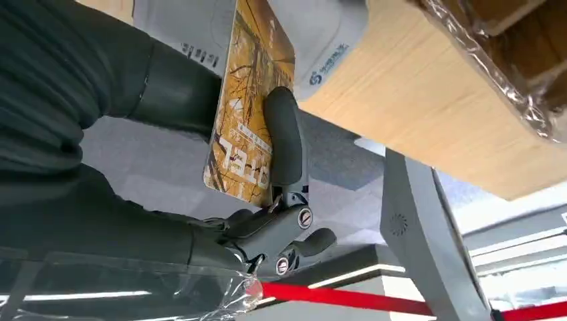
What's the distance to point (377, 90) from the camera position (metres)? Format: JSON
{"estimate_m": 0.27}

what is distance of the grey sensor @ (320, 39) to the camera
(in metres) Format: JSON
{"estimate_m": 0.19}

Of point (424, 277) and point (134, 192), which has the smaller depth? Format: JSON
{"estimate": "point (424, 277)"}

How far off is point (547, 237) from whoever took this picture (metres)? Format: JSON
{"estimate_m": 2.75}

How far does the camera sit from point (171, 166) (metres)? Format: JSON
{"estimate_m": 1.80}

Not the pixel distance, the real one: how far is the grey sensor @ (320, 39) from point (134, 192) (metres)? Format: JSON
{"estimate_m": 2.17}

